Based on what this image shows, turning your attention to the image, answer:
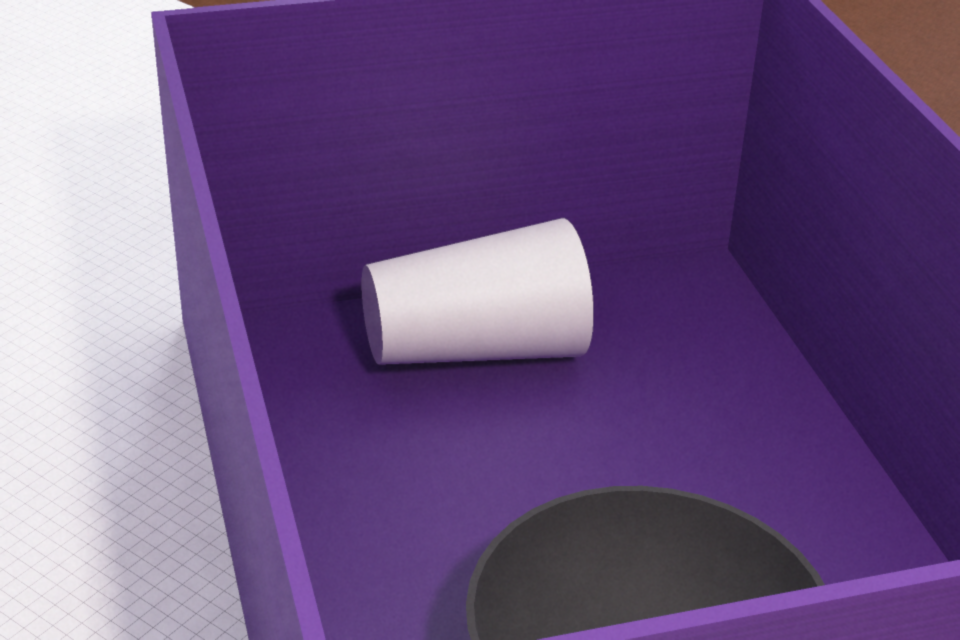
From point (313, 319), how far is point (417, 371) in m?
0.067

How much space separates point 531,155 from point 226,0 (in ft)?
5.915

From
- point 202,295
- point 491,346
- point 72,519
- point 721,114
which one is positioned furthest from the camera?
point 721,114

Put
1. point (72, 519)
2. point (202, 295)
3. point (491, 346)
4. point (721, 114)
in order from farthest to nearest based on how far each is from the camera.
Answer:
point (721, 114), point (491, 346), point (72, 519), point (202, 295)

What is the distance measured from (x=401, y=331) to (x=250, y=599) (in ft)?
0.587

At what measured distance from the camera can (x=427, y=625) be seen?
641 millimetres

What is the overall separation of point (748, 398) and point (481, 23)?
0.718 ft

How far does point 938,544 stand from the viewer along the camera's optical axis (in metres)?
0.685

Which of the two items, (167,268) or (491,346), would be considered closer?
(491,346)

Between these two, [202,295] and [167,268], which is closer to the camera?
[202,295]

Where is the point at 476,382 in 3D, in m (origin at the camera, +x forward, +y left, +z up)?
(0.768, 0.002, -0.030)

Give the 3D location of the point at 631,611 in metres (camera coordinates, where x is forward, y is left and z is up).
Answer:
(0.642, -0.061, -0.117)

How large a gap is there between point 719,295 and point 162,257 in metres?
0.296

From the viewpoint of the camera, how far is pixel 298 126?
2.471 ft

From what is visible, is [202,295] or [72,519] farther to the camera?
[72,519]

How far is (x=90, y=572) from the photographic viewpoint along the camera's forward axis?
2.177ft

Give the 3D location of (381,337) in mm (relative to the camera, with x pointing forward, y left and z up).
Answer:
(736, 45, -8)

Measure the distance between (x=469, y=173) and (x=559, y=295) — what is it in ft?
0.302

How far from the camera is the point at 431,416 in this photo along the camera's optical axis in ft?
2.449

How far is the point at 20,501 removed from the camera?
69.7 cm

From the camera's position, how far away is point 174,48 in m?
0.713

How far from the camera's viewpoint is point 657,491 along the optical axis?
63.9cm

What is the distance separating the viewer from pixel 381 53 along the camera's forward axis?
0.742 m
